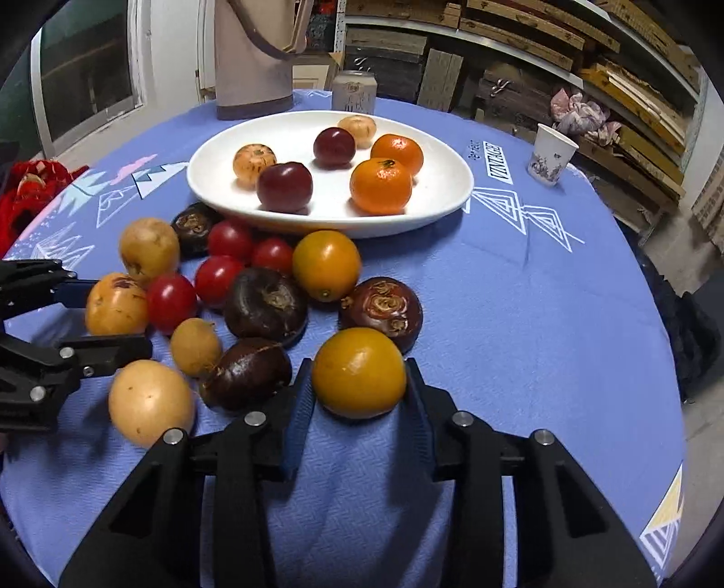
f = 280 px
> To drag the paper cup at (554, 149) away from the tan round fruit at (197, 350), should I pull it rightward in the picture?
yes
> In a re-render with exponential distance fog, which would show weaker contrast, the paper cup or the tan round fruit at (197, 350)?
the paper cup
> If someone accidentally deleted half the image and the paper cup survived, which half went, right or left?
left
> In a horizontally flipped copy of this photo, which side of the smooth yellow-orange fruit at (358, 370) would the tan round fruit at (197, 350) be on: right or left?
right
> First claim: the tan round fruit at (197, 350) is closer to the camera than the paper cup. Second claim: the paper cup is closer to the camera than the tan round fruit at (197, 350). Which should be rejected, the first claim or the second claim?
the second claim
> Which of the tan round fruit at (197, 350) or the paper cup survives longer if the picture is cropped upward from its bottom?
the paper cup
